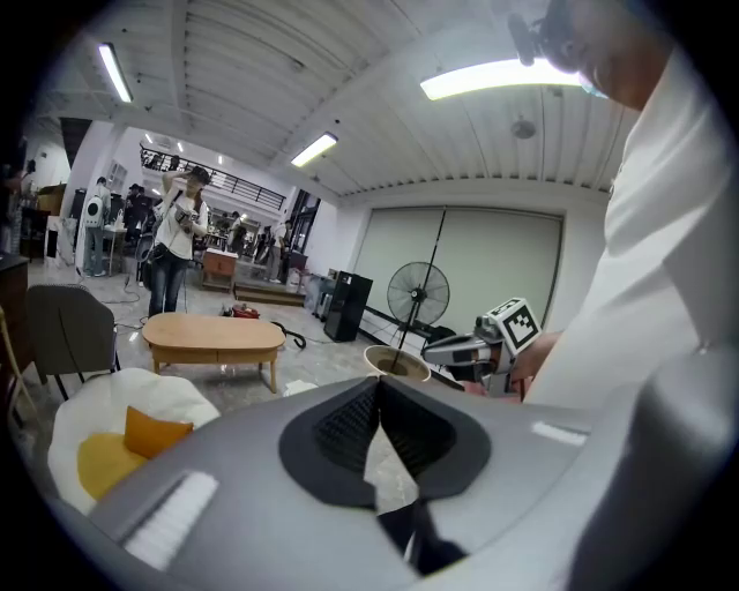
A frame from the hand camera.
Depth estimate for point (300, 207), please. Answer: Maybe 6.83 meters.
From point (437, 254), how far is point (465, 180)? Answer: I'd say 1.24 meters.
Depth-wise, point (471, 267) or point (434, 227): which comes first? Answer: Looks like point (471, 267).
